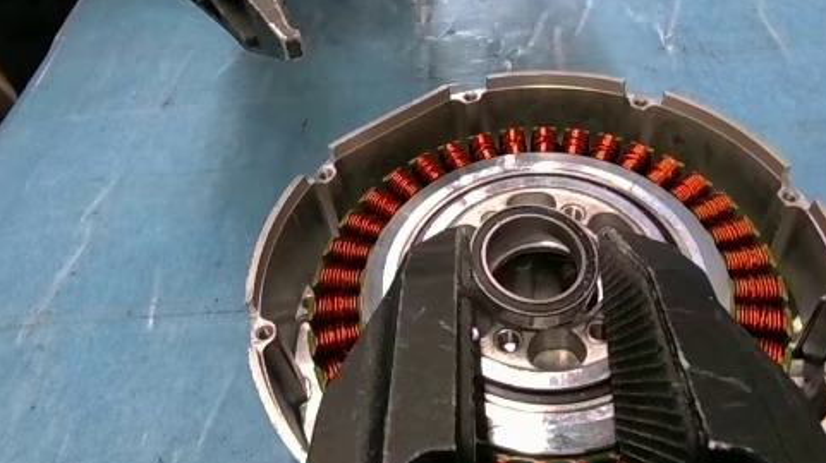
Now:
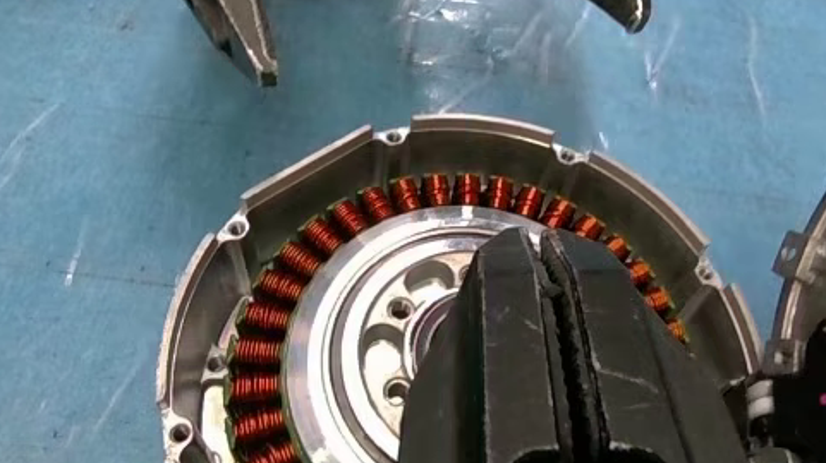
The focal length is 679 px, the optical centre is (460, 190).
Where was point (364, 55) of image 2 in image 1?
[388, 81]
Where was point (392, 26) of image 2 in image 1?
[409, 52]
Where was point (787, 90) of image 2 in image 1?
[804, 26]
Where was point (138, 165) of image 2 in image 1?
[197, 214]
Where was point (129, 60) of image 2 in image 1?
[174, 130]
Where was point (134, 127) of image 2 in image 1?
[189, 183]
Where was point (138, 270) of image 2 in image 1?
[213, 302]
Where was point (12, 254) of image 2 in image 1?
[96, 311]
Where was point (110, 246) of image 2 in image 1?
[184, 286]
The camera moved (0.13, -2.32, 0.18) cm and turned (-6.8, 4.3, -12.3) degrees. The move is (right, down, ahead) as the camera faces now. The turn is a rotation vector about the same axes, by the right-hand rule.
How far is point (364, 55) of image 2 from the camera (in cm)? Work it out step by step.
Same point in image 1: (388, 81)
Lens distortion: small
Corrected for the turn = (388, 81) rotated by (6.8, -4.3, 12.3) degrees = (368, -24)
Shift in y = -24 - 55 = -79 px
Pixels from centre = -24 - 190 = -214 px
Depth = (focal length × move down - pixels from centre × move ahead) / shift = (679 × (-2.32) - (-214) × 0.18) / (-79) = (-1575.28 - (-38.52)) / (-79) = -1536.76 / (-79) = 19.5 cm
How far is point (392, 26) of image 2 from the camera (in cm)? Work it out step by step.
Same point in image 1: (409, 52)
Lens distortion: small
Corrected for the turn = (409, 52) rotated by (6.8, -4.3, 12.3) degrees = (396, -49)
Shift in y = -49 - 26 = -75 px
Pixels from centre = -49 - 190 = -239 px
Depth = (focal length × move down - pixels from centre × move ahead) / shift = (679 × (-2.32) - (-239) × 0.18) / (-75) = (-1575.28 - (-43.02)) / (-75) = -1532.26 / (-75) = 20.4 cm
